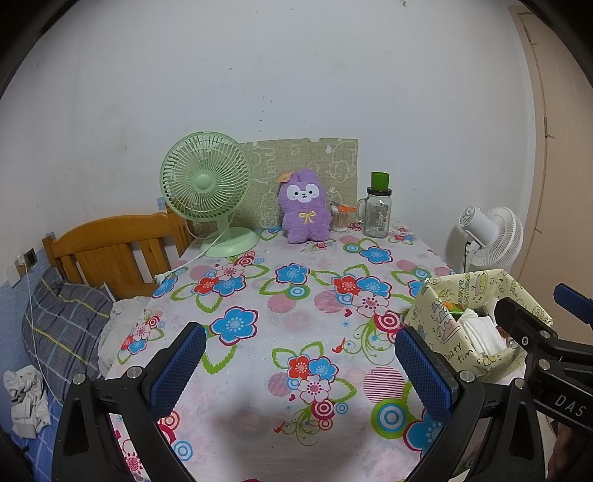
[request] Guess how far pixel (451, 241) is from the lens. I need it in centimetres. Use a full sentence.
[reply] Pixel (451, 241) has a depth from the camera of 84.3 centimeters.
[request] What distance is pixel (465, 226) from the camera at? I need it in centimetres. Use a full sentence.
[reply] The photo places pixel (465, 226) at a depth of 66.0 centimeters.
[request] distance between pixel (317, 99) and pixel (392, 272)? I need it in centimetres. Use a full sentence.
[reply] Between pixel (317, 99) and pixel (392, 272), the distance is 54.6 centimeters.
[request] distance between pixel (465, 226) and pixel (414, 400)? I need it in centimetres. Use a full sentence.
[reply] Between pixel (465, 226) and pixel (414, 400), the distance is 69.8 centimeters.
